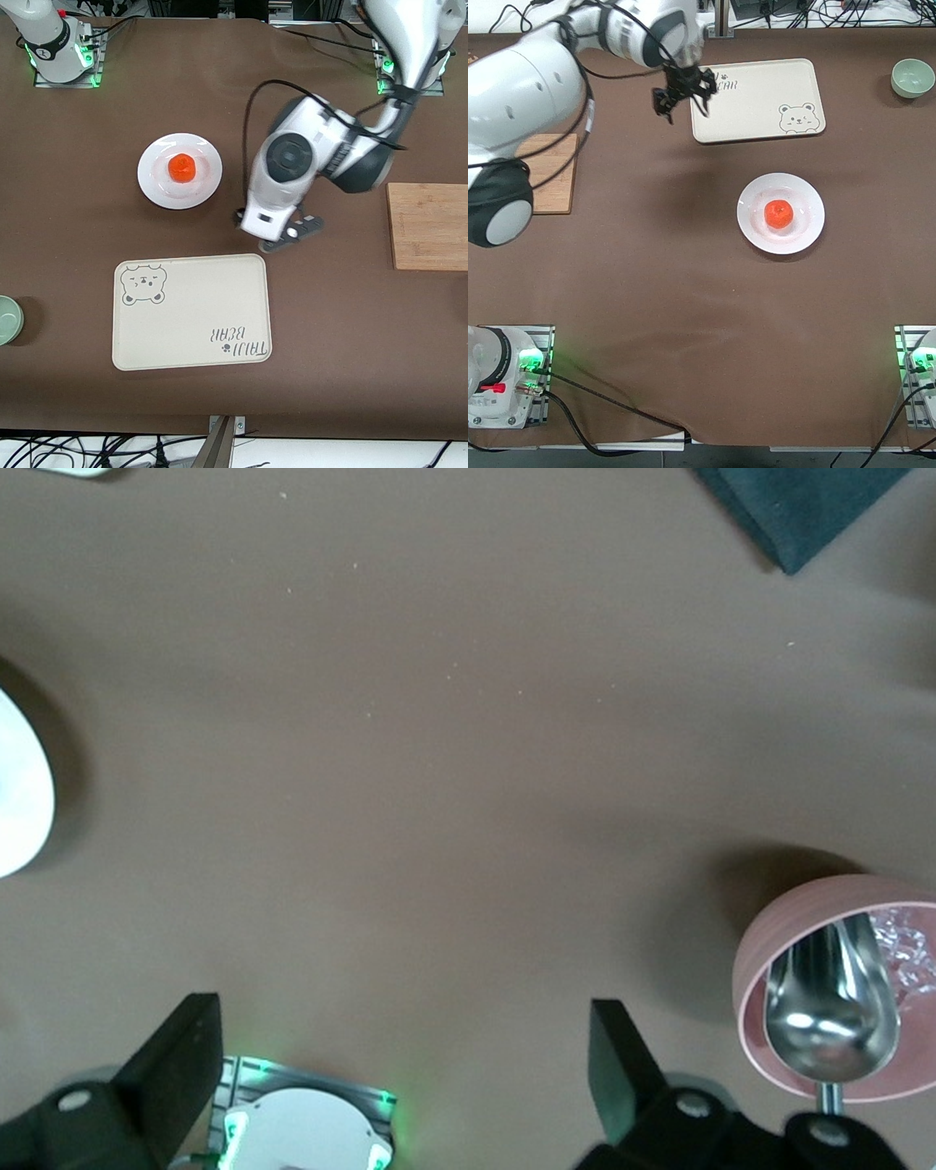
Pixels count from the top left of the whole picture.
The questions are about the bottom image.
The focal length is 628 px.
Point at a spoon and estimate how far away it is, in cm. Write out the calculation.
Pixel: (852, 983)
Edge pixels: (769, 1037), (894, 998)
Size in the image = sqrt((894 - 769)^2 + (1037 - 998)^2) = 131 px
True size ≈ 9.9 cm
Depth = focal length * true size / size in the image = 628 * 9.9 / 131 = 47.5 cm
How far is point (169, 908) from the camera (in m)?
0.585
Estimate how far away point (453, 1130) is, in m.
0.693
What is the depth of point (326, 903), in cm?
57.1
